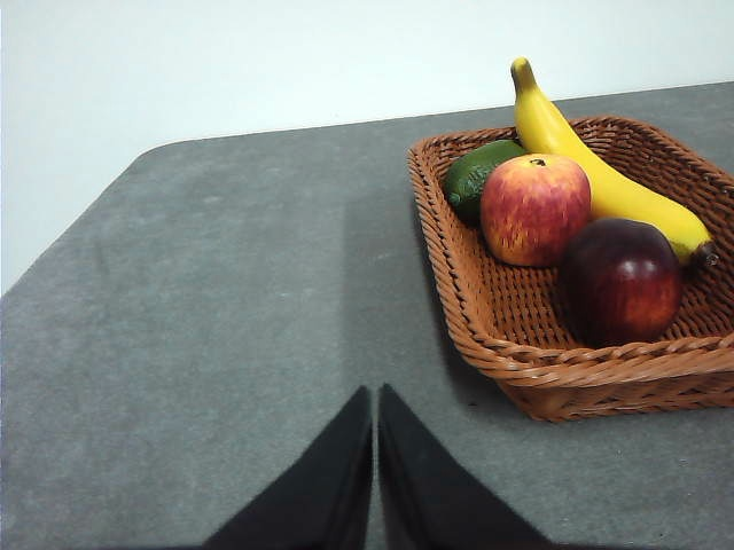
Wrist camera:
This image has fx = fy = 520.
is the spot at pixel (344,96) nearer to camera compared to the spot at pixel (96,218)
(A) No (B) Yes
A
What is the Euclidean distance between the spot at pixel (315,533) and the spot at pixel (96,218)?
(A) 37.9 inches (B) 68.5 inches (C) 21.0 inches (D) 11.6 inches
C
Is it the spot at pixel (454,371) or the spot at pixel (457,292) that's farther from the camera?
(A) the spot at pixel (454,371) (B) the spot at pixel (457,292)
A
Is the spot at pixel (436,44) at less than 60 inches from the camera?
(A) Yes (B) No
A
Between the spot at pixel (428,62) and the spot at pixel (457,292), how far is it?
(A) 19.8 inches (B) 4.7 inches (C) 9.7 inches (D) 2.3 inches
A
